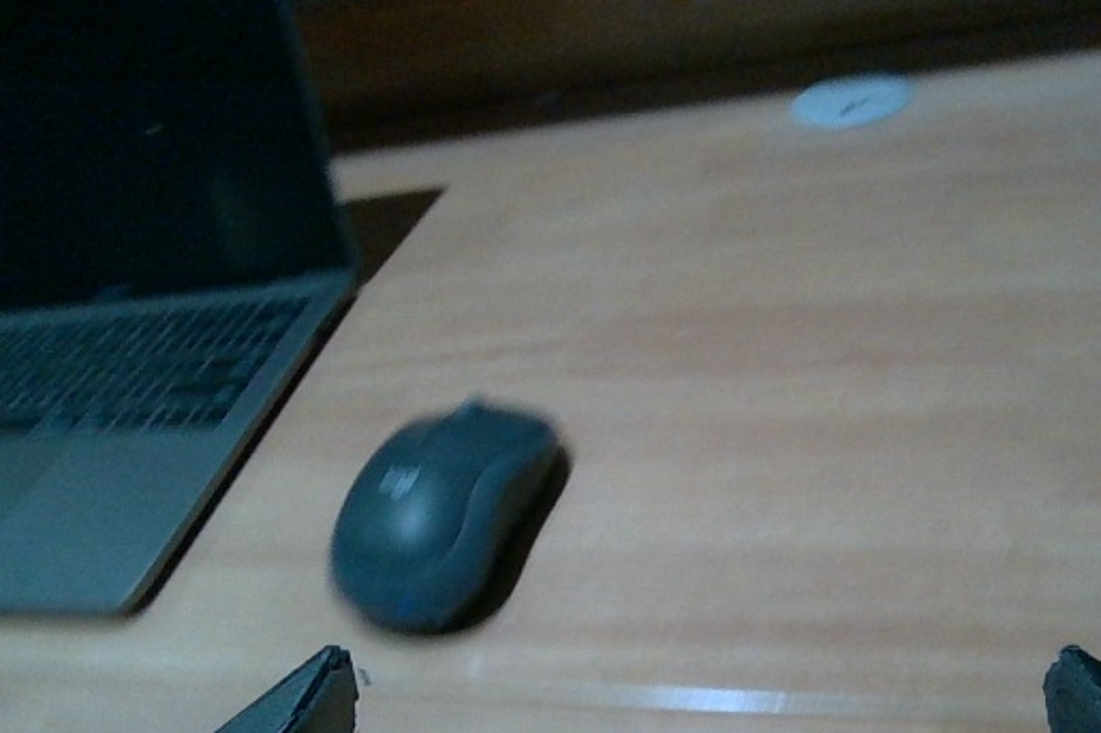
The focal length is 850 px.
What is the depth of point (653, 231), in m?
0.451
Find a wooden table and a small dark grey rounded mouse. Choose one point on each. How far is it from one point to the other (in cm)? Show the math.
Wooden table: at (905, 396), depth ≈ 32.1 cm
Small dark grey rounded mouse: at (443, 522), depth ≈ 25.6 cm
Difference in the image plane ≈ 16.7 cm
Depth difference = 32.1 − 25.6 = 6.5 cm
Total distance = √(difference in the image plane² + depth difference²) = √(16.7² + 6.5²) = 17.9 cm
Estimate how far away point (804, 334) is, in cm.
36.2
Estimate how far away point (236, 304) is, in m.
0.448
